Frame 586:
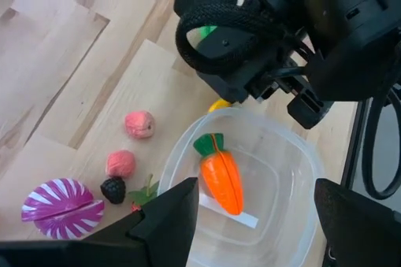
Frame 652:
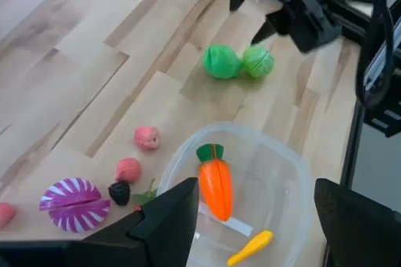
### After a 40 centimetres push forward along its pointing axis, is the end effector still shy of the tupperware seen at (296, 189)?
no

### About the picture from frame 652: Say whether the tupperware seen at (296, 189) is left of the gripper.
no

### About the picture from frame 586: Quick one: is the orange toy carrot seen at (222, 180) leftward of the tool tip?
yes

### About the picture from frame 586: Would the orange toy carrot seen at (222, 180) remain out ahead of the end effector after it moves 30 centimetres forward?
no

